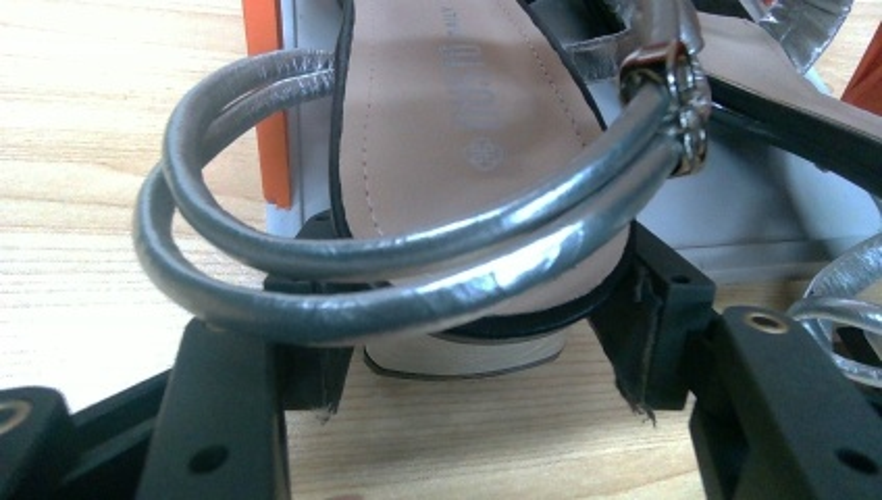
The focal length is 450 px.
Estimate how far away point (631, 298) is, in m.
0.086
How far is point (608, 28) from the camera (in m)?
0.188
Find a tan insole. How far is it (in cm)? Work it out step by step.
Position in the image: (469, 119)
Endpoints: (344, 118), (593, 118)
Span in pixels = 593 - 344 = 249 px
Physical span ~ 5.1 cm
Distance from the camera = focal length * physical span / span in pixels = 450 * 5.1 / 249 = 9.2 cm
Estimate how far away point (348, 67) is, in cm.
9.5
